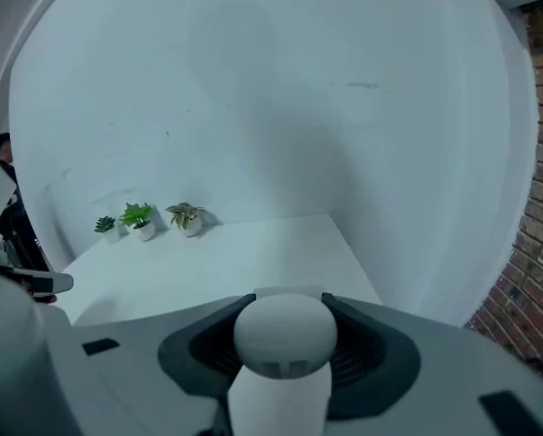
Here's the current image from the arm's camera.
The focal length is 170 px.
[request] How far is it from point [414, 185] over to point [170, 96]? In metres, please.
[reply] roughly 0.650m
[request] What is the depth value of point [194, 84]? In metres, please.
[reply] roughly 0.297m
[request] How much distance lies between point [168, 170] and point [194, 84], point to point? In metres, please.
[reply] roughly 0.210m
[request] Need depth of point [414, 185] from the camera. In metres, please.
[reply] roughly 0.344m
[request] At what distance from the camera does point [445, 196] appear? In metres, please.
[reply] roughly 0.341m
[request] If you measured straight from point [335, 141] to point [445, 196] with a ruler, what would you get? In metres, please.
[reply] roughly 0.396m
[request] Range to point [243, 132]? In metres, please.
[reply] roughly 0.337m
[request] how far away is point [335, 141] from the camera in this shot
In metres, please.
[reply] roughly 0.327m
